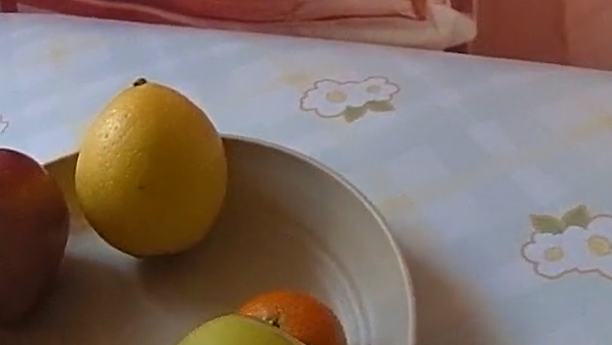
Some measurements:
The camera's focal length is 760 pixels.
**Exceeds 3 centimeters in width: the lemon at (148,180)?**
Yes

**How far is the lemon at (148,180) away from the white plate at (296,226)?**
~5.6 centimeters

